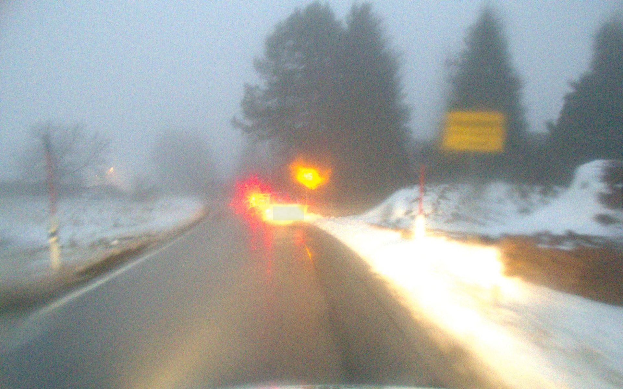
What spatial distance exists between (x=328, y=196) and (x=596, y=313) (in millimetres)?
20333

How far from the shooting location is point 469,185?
22670mm

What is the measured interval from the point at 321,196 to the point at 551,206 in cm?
1761

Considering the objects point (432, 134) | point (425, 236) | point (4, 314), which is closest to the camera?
point (4, 314)

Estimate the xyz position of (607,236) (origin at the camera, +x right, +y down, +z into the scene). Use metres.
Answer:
(5.87, 0.87, 10.57)

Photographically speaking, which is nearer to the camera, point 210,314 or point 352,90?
point 210,314

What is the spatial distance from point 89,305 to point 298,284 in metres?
3.10

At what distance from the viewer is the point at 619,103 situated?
94.3 ft

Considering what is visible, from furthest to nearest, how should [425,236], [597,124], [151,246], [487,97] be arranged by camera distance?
[597,124] > [487,97] > [151,246] > [425,236]

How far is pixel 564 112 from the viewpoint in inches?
1236

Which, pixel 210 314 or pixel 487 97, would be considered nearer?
pixel 210 314

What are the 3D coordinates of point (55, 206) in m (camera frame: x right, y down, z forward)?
(-4.67, 0.26, 9.37)

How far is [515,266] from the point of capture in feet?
24.0

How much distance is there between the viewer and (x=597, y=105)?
29892 millimetres

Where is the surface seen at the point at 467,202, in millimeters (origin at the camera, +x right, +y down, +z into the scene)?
(6093, 413, 21207)

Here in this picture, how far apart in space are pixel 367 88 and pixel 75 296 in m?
21.9

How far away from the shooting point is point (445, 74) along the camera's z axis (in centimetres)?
800

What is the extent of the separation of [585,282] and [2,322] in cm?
771

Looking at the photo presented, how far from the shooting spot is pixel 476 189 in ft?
72.4

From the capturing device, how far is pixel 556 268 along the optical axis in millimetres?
7386

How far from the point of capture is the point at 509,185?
76.6 ft

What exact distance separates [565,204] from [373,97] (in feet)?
51.2
